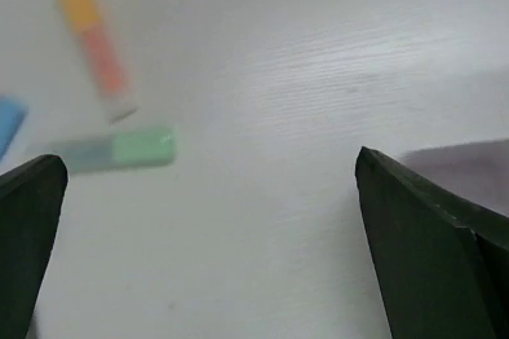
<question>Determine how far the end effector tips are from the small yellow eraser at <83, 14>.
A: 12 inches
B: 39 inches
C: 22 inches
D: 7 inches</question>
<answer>A: 12 inches</answer>
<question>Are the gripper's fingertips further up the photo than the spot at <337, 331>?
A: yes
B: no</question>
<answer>A: yes</answer>
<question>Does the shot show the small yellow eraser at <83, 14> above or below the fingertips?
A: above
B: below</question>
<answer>A: above</answer>
